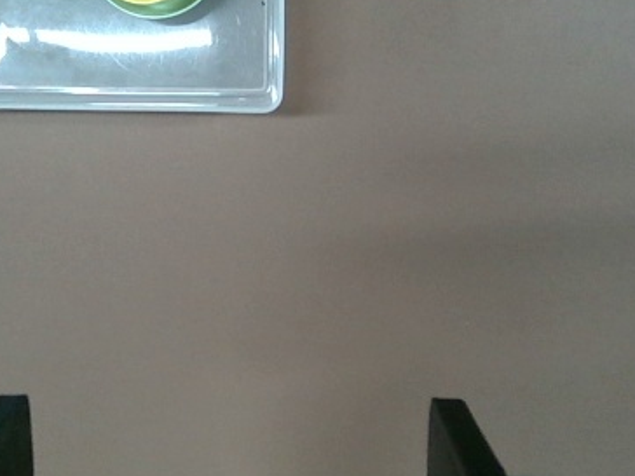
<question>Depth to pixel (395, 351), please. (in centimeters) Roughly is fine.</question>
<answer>68 cm</answer>
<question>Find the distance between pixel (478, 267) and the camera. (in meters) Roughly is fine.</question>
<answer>0.66 m</answer>
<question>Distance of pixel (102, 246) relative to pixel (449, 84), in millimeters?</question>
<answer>360 mm</answer>
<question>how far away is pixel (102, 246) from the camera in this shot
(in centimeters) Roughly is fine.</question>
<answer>64 cm</answer>
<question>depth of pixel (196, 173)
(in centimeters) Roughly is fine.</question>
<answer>63 cm</answer>
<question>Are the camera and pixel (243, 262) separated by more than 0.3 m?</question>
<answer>yes</answer>
